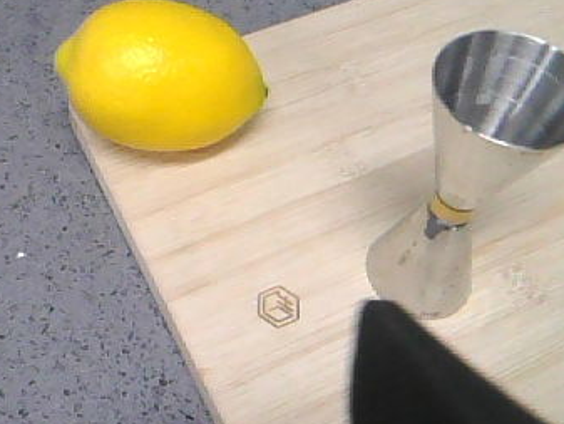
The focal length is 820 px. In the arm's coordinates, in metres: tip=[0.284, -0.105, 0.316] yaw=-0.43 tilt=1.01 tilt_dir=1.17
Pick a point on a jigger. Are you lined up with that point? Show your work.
Jigger: pixel (516, 98)
Going straight down, the gripper lands: below the picture
Gap right in the picture: about 0.111 m
Gap up in the picture: about 0.122 m
Picture right, in the arm's axes = (cos(yaw), sin(yaw)) = (cos(-0.43), sin(-0.43)) = (0.909, -0.417)
Picture up, in the arm's axes = (-sin(yaw), cos(yaw)) = (0.417, 0.909)
Move = gap right * picture right + gap up * picture up = 0.111 * (0.909, -0.417) + 0.122 * (0.417, 0.909) = (0.152, 0.065) m
New position = tip + move = (0.284, -0.105) + (0.152, 0.065) = (0.436, -0.040) m
Distance to move = sqrt(0.152^2 + 0.065^2) = 0.165 m
Lined up (within 0.02 m)? 0.165 >= 0.02, so no
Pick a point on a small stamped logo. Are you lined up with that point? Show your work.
Small stamped logo: pixel (276, 304)
Going straight down, the gripper lands: below the picture
Gap right in the picture: about 0.044 m
Gap up in the picture: about 0.096 m
Picture right, in the arm's axes = (cos(yaw), sin(yaw)) = (cos(-0.43), sin(-0.43)) = (0.909, -0.417)
Picture up, in the arm's axes = (-sin(yaw), cos(yaw)) = (0.417, 0.909)
Move = gap right * picture right + gap up * picture up = 0.044 * (0.909, -0.417) + 0.096 * (0.417, 0.909) = (0.080, 0.069) m
New position = tip + move = (0.284, -0.105) + (0.080, 0.069) = (0.364, -0.036) m
Distance to move = sqrt(0.080^2 + 0.069^2) = 0.106 m
Lined up (within 0.02 m)? 0.106 >= 0.02, so no
